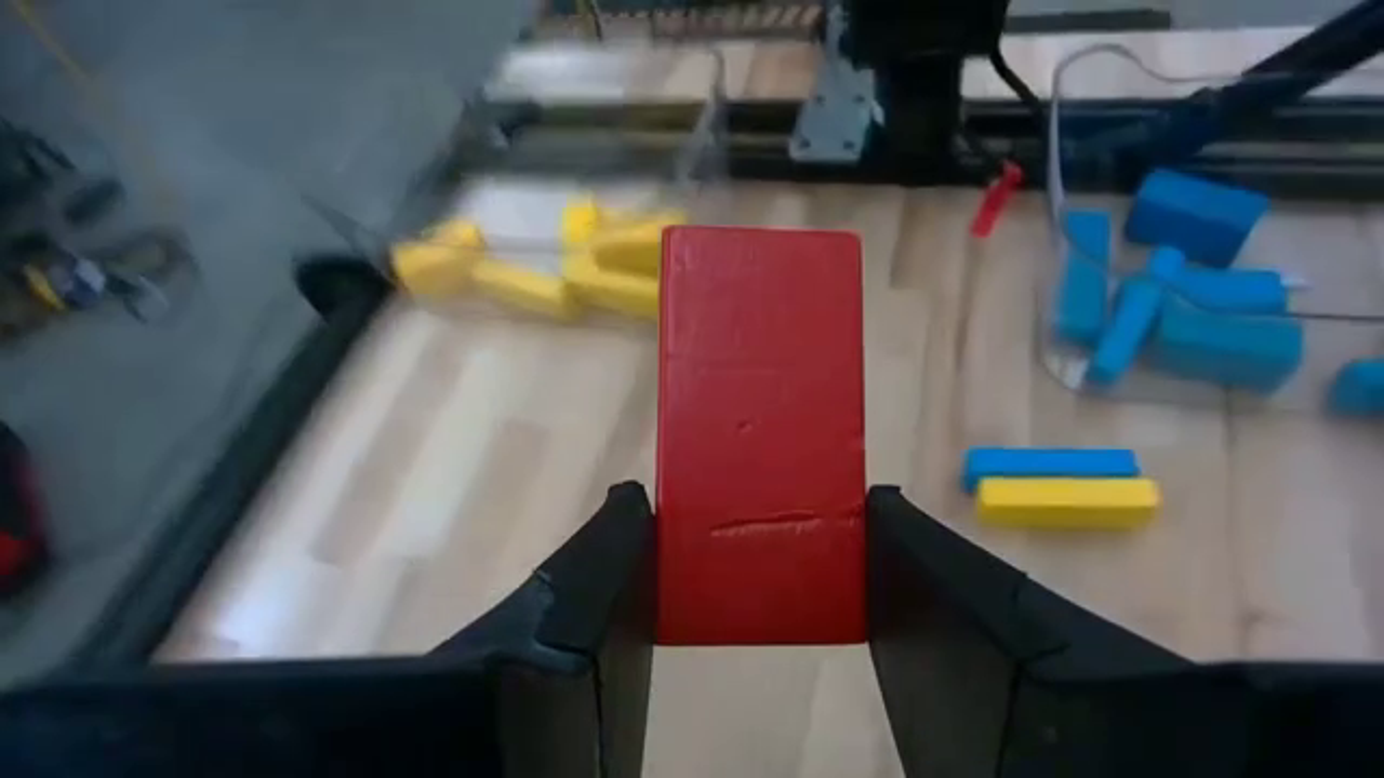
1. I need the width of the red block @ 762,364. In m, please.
0.028 m.
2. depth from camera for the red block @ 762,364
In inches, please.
3.9 in.
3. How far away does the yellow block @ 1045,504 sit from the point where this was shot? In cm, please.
32.4 cm.
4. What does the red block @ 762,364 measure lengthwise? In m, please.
0.058 m.
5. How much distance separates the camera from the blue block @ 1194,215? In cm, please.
38.9 cm.
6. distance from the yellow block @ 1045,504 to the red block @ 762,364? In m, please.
0.278 m.
